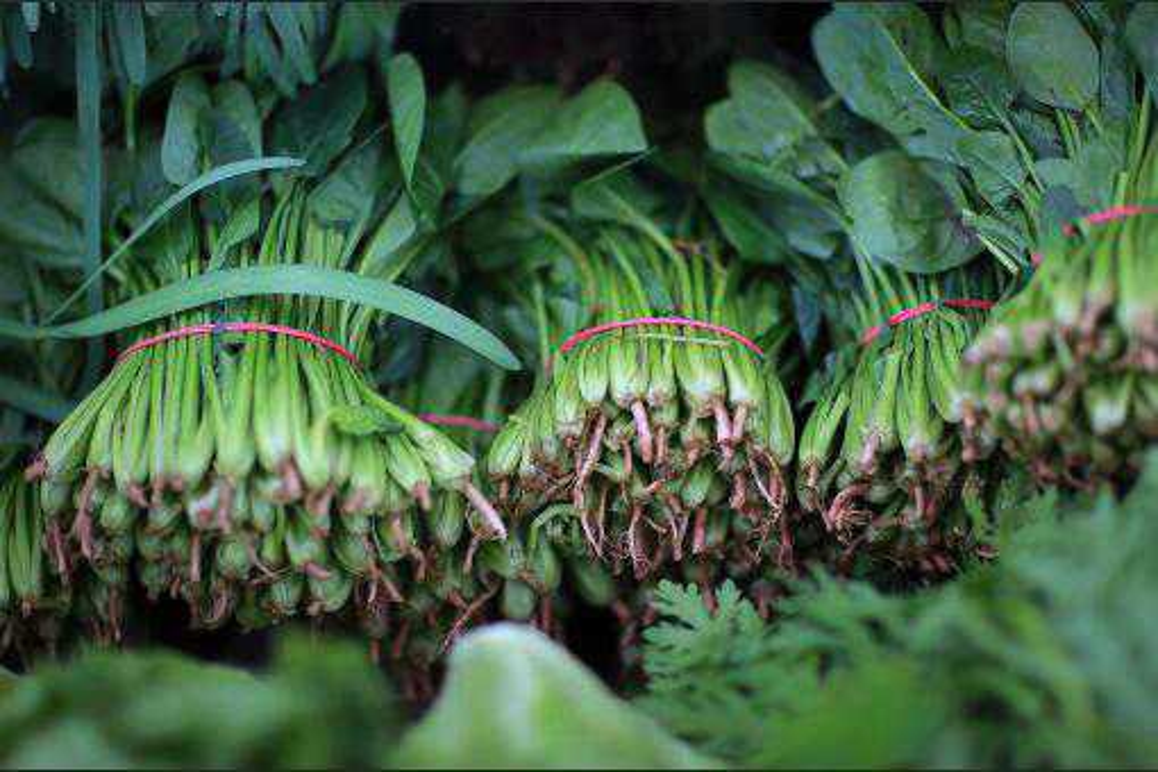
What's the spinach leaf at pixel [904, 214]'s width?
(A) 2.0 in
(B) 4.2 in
(A) 2.0 in
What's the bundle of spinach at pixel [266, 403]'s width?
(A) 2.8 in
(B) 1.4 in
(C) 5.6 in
(C) 5.6 in
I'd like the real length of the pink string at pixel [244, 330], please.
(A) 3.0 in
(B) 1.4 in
(A) 3.0 in
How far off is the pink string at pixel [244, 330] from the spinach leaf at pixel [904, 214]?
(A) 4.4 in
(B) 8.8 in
(B) 8.8 in
